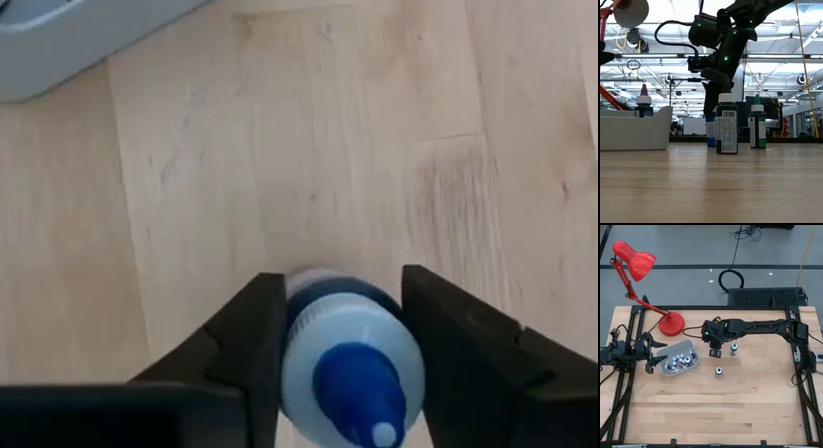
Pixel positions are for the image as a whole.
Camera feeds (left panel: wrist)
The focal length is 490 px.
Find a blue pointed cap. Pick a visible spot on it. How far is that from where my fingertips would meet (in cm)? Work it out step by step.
Where the fingertips would meet: pixel (345, 283), depth ≈ 10.9 cm
Blue pointed cap: pixel (343, 359), depth ≈ 7.6 cm
Ahead = object depth - fingertip depth = 7.6 - 10.9 = -3.3 cm
Right of the fingertips ≈ -0.4 cm
Down from the fingertips ≈ 0.6 cm
Straight-line distance = √(ahead² + right² + down²) = √((-3.3)² + (-0.4)² + 0.6²) = 3.4 cm
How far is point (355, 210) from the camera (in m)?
0.183
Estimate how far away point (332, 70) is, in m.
0.184
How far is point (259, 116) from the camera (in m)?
0.179
